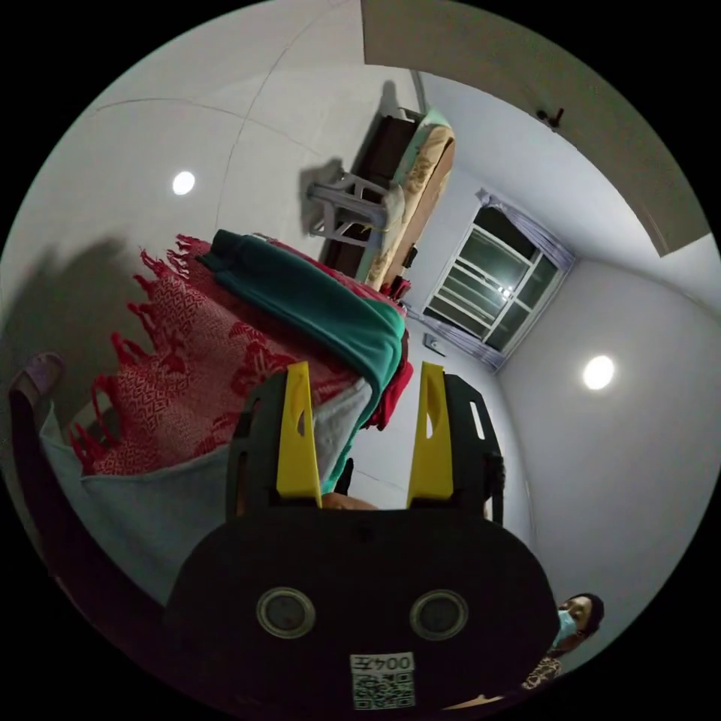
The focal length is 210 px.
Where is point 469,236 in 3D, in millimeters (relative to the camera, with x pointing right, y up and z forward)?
(1802, 2244, 2965)

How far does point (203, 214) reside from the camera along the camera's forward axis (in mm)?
536

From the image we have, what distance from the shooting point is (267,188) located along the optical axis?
2.362 ft

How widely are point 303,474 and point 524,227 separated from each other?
14.238 feet

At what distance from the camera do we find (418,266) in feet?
11.278

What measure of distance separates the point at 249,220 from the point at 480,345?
4.362m

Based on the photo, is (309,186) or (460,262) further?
(460,262)

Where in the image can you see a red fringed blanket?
[203,360]

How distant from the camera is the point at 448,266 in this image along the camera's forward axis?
10.845ft

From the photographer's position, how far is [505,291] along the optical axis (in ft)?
11.004

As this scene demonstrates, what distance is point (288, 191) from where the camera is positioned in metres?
0.845

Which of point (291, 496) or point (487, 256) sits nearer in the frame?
point (291, 496)

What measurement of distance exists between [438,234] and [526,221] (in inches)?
63.17

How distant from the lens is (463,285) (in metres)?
3.534

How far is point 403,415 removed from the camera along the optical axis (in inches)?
94.17

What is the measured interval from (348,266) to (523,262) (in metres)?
3.464

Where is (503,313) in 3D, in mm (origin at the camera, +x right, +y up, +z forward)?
(2748, 1065, 3560)

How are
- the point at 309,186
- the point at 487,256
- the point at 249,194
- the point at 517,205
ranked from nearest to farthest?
the point at 249,194 → the point at 309,186 → the point at 517,205 → the point at 487,256
